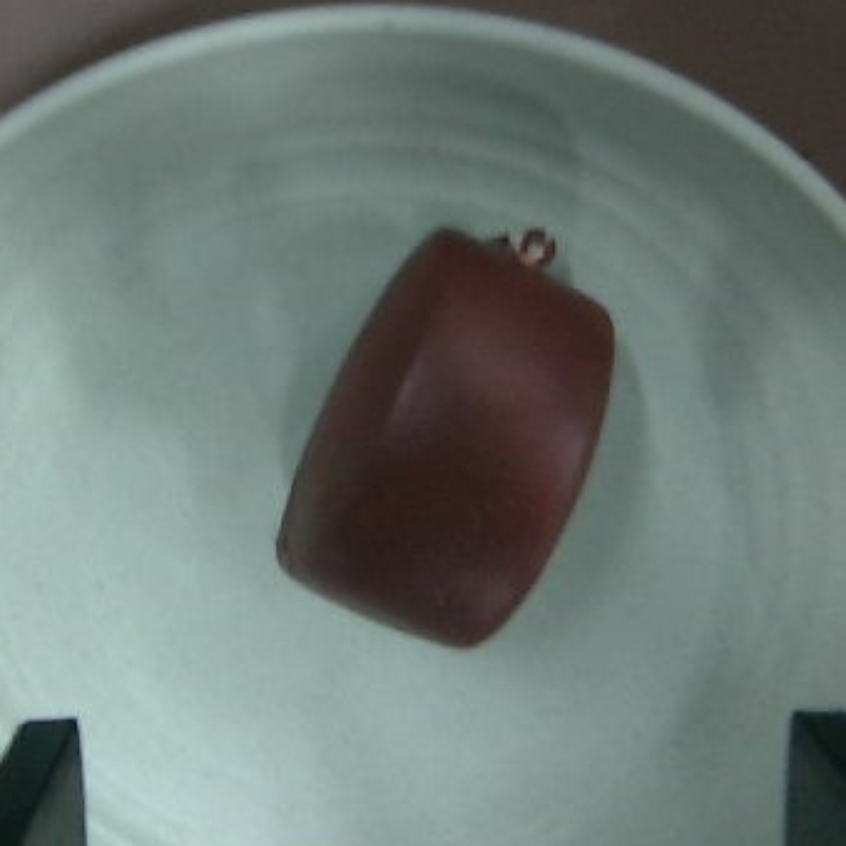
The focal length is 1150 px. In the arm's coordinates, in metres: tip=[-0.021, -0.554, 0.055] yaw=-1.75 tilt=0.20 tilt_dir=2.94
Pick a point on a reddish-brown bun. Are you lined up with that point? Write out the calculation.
Reddish-brown bun: pixel (451, 439)
Going straight down, the gripper lands at: (406, 563)
Gap right in the image ≈ 0.004 m
Gap up in the image ≈ 0.038 m
Image right, in the arm's axes = (cos(yaw), sin(yaw)) = (cos(-1.75), sin(-1.75)) = (-0.178, -0.984)
Image up, in the arm's axes = (-sin(yaw), cos(yaw)) = (0.984, -0.178)
Move = gap right × image right + gap up × image up = 0.004 × (-0.178, -0.984) + 0.038 × (0.984, -0.178) = (0.037, -0.011) m
Goal = tip + move = (-0.021, -0.554) + (0.037, -0.011) = (0.016, -0.565) m
Length of the move = √(0.037² + (-0.011)²) = 0.039 m
Lined up (within 0.02 m)? 0.039 ≥ 0.02, so no
